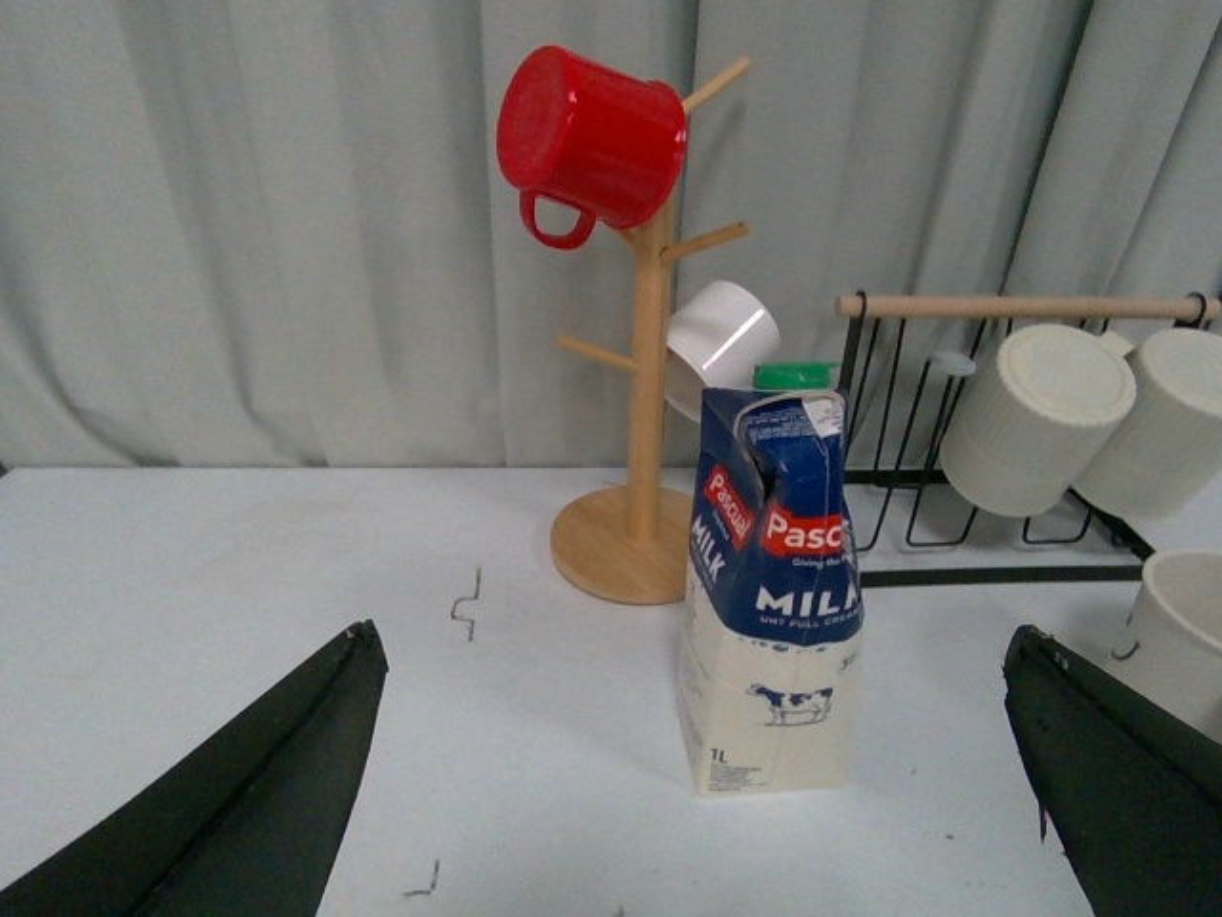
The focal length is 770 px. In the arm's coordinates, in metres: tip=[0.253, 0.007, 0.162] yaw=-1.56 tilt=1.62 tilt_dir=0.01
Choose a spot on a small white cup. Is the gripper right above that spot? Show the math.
Small white cup: at (722, 333)
Going straight down, the gripper lands: below the image
Offset right in the image ≈ 0.065 m
Offset up in the image ≈ 0.370 m
Image right, in the arm's axes = (cos(yaw), sin(yaw)) = (cos(-1.56), sin(-1.56)) = (0.011, -1.000)
Image up, in the arm's axes = (-sin(yaw), cos(yaw)) = (1.000, 0.011)
Move = offset right * image right + offset up * image up = 0.065 * (0.011, -1.000) + 0.370 * (1.000, 0.011) = (0.371, -0.061) m
Target = tip + move = (0.253, 0.007) + (0.371, -0.061) = (0.624, -0.054) m
Distance to move = sqrt(0.371^2 + (-0.061)^2) = 0.376 m
Lined up (within 0.02 m)? 0.376 >= 0.02, so no
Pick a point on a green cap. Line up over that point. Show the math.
Green cap: at (799, 381)
Going straight down, the gripper lands: below the image
Offset right in the image ≈ 0.066 m
Offset up in the image ≈ 0.195 m
Image right, in the arm's axes = (cos(yaw), sin(yaw)) = (cos(-1.56), sin(-1.56)) = (0.011, -1.000)
Image up, in the arm's axes = (-sin(yaw), cos(yaw)) = (1.000, 0.011)
Move = offset right * image right + offset up * image up = 0.066 * (0.011, -1.000) + 0.195 * (1.000, 0.011) = (0.196, -0.064) m
Target = tip + move = (0.253, 0.007) + (0.196, -0.064) = (0.449, -0.057) m
Distance to move = sqrt(0.196^2 + (-0.064)^2) = 0.206 m
Lined up to begin with (within 0.02 m)? 0.206 >= 0.02, so no
